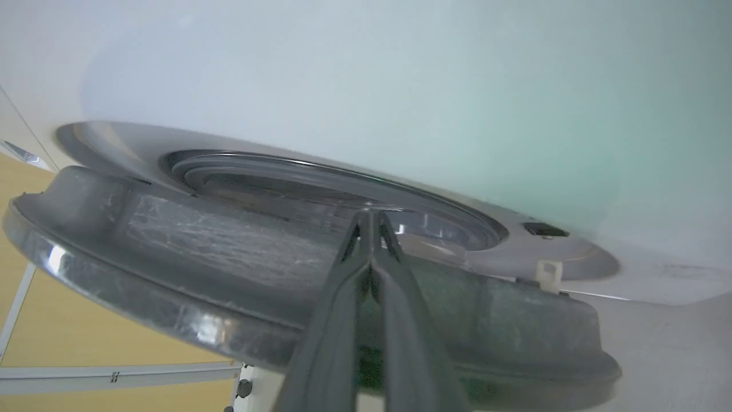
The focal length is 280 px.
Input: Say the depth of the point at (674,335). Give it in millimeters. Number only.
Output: 424
